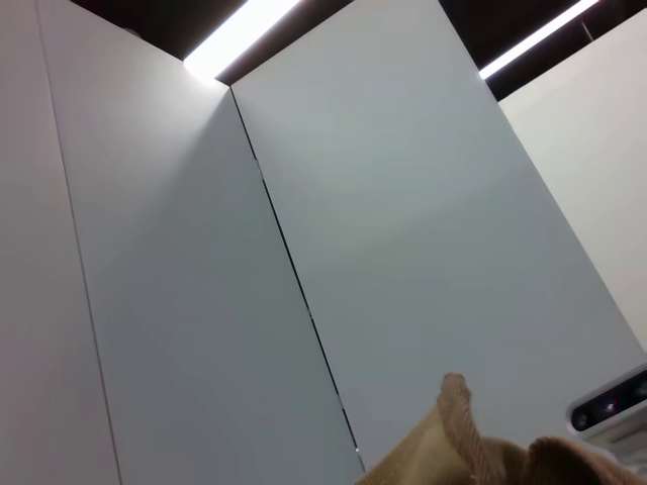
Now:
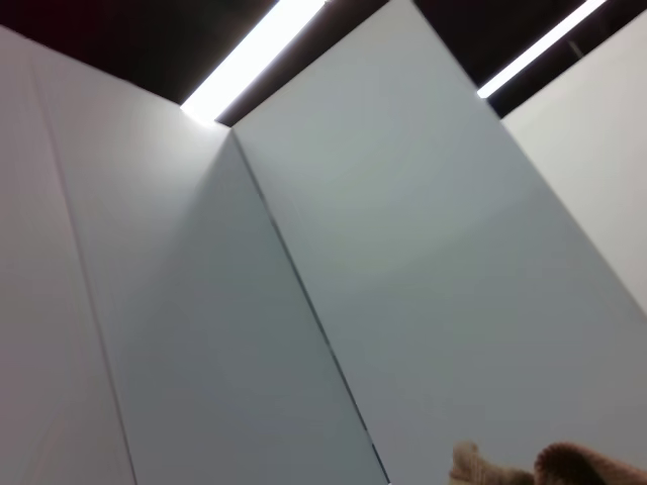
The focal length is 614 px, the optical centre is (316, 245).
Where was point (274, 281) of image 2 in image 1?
[262, 240]
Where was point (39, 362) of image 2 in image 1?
[28, 296]
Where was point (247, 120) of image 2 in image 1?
[246, 79]
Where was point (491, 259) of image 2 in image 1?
[474, 232]
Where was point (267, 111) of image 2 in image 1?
[267, 72]
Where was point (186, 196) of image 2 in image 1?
[180, 150]
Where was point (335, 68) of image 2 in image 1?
[337, 33]
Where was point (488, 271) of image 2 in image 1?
[470, 244]
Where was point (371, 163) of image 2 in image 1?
[365, 131]
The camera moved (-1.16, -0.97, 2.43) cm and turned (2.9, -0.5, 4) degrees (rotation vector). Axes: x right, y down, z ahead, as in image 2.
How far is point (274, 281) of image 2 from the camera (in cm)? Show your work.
In image 1: (262, 240)
Lens distortion: small
Without the rotation = (262, 240) rotated by (-2.9, 0.5, -4) degrees = (268, 275)
Shift in x = 268 − 274 = -6 px, too small to triangulate
Depth ≈ 109.6 cm
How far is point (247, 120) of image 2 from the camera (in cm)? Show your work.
In image 1: (246, 79)
Lens distortion: small
Without the rotation = (246, 79) rotated by (-2.9, 0.5, -4) degrees = (242, 117)
Shift in x = 242 − 247 = -5 px, too small to triangulate
Depth ≈ 136.1 cm
